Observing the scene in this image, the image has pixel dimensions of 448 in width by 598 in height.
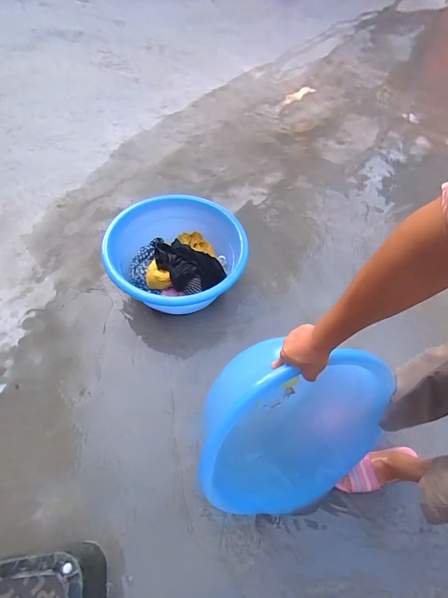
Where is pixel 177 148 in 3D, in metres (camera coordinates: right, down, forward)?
(-0.217, -0.685, 1.550)

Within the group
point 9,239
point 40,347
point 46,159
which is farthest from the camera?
point 46,159

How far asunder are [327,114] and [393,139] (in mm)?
343

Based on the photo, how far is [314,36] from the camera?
1841mm

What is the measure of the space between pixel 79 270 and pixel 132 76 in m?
1.28

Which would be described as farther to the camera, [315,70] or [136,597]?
[315,70]

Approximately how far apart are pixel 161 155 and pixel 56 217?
1.804 ft

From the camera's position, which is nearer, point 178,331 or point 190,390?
point 190,390

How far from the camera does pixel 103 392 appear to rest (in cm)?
91.6

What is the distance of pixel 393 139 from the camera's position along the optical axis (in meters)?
1.61

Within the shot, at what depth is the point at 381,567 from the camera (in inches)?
28.27

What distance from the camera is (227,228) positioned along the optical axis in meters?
1.16

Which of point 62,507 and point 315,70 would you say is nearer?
point 62,507

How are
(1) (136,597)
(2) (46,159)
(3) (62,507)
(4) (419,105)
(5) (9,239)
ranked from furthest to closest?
(4) (419,105) → (2) (46,159) → (5) (9,239) → (3) (62,507) → (1) (136,597)

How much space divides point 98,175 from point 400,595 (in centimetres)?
168.5

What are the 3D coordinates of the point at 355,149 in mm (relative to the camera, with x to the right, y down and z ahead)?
(611, -681, 1559)

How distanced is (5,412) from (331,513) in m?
0.92

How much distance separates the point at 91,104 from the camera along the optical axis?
65.95 inches

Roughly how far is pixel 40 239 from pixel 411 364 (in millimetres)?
1292

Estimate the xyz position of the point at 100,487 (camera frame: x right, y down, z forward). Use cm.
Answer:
(-32.0, 49.2, 79.0)

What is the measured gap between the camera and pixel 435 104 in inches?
67.89

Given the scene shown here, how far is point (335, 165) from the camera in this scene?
1510mm

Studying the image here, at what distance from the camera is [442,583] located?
709 mm
